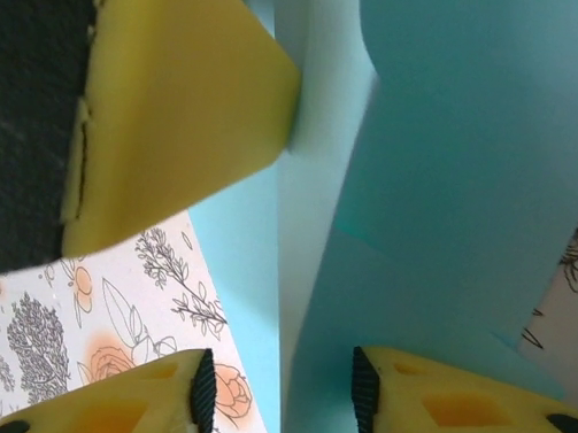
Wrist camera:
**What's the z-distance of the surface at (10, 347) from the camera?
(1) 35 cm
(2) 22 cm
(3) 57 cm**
(2) 22 cm

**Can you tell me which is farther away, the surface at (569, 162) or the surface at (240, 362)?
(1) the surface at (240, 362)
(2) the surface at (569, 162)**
(1) the surface at (240, 362)

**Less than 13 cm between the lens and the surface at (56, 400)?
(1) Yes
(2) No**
(1) Yes

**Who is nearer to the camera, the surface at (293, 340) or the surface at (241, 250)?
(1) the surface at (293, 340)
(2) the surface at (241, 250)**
(1) the surface at (293, 340)

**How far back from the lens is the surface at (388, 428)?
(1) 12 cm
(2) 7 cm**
(2) 7 cm

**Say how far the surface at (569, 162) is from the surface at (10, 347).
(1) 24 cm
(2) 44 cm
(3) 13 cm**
(1) 24 cm

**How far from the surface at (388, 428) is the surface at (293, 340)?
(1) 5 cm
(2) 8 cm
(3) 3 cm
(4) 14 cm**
(3) 3 cm

